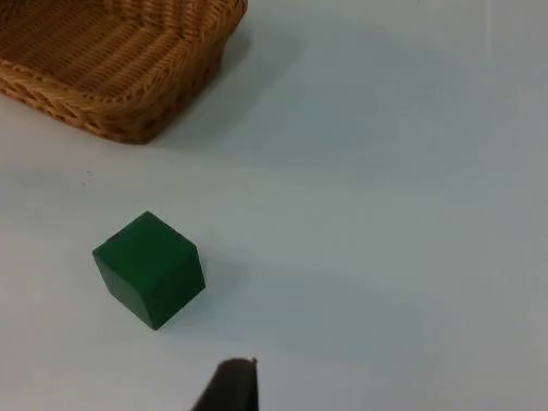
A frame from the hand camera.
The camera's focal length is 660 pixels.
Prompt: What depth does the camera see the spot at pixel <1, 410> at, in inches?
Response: 16.6 inches.

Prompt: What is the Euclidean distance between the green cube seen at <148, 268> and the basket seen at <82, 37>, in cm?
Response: 33.3 centimeters.

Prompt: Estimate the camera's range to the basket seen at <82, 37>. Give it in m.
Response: 0.669 meters.

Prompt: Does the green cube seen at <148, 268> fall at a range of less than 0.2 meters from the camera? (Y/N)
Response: N.

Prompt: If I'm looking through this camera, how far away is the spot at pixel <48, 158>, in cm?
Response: 57.3 centimeters.

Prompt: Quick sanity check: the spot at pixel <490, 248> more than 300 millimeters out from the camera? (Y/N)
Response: Y.

